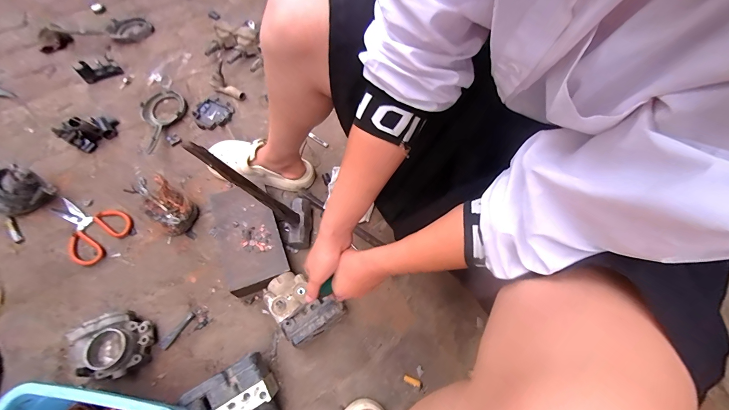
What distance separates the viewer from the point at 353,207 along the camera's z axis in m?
0.422

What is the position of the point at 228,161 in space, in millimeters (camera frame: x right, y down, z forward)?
(-315, -102, 733)

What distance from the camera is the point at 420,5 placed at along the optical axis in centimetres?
26.7

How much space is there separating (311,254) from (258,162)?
34.8 cm

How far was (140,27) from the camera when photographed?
39.83 inches

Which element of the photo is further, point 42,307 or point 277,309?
point 42,307

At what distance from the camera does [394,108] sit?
1.182 ft

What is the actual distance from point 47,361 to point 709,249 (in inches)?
35.70

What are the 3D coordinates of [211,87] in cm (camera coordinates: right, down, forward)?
(-45.1, -34.8, 93.2)

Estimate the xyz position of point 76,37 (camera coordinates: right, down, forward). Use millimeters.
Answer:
(-863, -500, 945)

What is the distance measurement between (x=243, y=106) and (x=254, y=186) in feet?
1.480

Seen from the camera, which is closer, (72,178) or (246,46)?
(72,178)

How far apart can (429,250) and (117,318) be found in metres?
0.586

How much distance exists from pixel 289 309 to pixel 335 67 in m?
0.408

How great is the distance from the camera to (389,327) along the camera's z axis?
631mm

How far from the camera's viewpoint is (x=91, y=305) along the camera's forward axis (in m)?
0.632

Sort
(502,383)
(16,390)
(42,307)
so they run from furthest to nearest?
(42,307), (16,390), (502,383)

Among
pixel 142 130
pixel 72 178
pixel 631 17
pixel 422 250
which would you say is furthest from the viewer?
pixel 142 130

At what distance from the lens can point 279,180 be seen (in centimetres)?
74.7

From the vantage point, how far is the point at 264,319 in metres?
0.636

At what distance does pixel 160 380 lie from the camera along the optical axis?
1.898 ft

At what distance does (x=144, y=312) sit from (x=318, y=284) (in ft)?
1.371

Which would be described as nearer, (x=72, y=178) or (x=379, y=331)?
(x=379, y=331)
